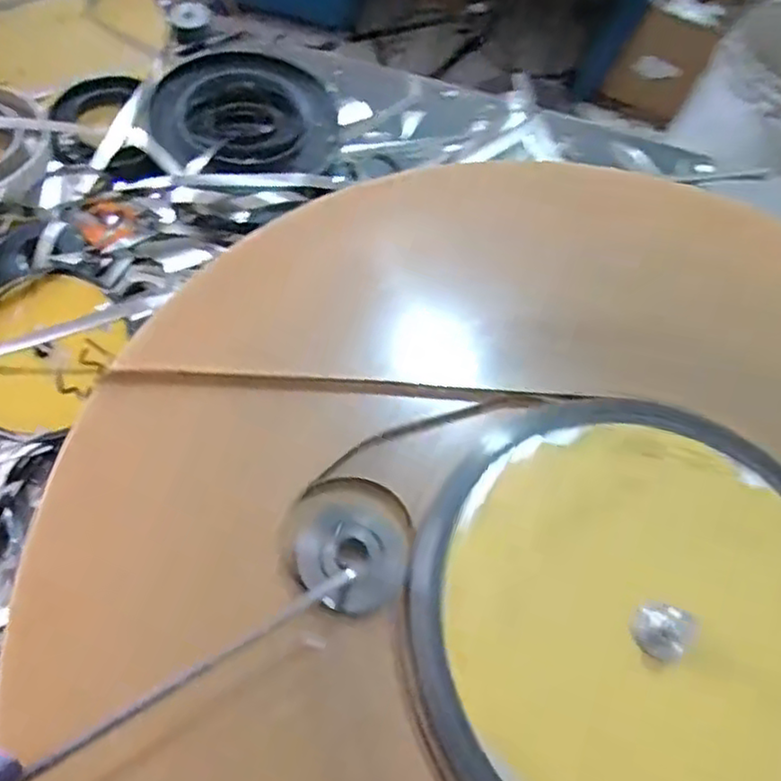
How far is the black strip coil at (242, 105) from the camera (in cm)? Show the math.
Opposite edges: (147, 114), (337, 114)
Actual size ≈ 18.9 cm
Size in the image = 337 - 147 = 190 px
Focal length ≈ 690 px
Depth = focal length * actual size / size in the image = 690 * 18.9 / 190 = 68.6 cm
